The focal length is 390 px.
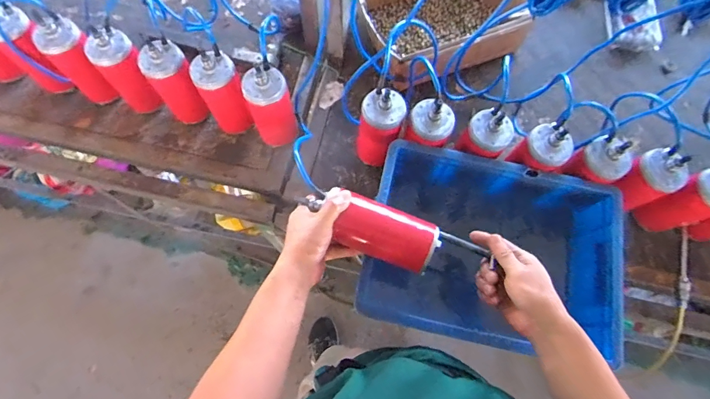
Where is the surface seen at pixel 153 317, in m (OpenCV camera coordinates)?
(-0.756, 0.441, 1.451)

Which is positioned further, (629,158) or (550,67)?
(550,67)

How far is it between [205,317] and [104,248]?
466 millimetres

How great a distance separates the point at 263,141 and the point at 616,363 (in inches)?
28.40

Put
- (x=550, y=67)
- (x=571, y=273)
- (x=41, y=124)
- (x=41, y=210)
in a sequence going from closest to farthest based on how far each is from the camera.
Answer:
(x=571, y=273)
(x=41, y=124)
(x=550, y=67)
(x=41, y=210)

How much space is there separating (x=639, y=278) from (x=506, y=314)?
403mm

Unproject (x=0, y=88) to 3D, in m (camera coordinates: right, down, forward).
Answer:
(-0.765, -0.240, 0.835)

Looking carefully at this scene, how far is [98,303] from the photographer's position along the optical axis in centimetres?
143.2

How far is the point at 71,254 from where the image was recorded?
155.3 cm

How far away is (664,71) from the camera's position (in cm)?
90.1

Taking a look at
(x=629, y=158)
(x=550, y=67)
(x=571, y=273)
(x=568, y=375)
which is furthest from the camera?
(x=550, y=67)

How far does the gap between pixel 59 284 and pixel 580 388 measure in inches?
70.79

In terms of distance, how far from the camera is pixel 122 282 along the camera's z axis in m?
1.46

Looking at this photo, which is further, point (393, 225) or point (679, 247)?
point (679, 247)

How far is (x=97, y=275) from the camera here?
1.44 metres

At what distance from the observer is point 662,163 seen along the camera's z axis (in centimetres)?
62.5

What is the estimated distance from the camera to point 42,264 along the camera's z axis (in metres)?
1.54

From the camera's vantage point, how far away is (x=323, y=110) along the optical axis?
0.84m

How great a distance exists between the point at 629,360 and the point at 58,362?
2.00 metres

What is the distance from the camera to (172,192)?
0.78 meters

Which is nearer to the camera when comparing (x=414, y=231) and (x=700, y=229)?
(x=414, y=231)

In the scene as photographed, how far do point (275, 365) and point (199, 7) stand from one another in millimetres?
851

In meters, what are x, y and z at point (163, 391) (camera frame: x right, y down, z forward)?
(-0.656, 0.658, 1.323)
